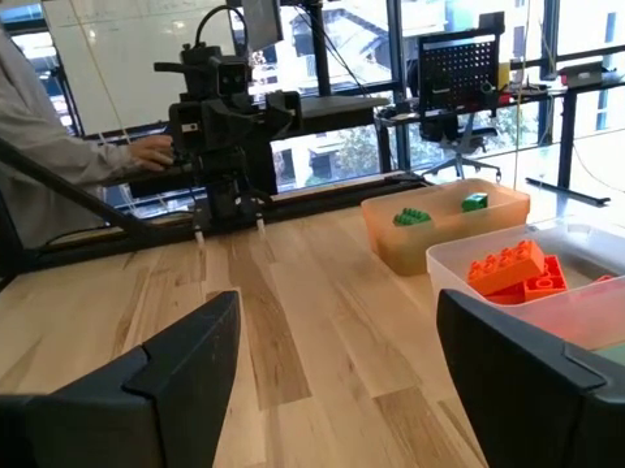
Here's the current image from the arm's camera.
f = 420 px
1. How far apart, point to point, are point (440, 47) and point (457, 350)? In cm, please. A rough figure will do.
245 centimetres
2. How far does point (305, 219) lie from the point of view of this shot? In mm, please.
764 millimetres
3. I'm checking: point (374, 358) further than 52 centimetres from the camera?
no
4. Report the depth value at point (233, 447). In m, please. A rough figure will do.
0.30 metres
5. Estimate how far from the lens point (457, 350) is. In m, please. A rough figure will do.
0.09 metres
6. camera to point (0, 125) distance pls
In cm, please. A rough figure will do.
67 centimetres
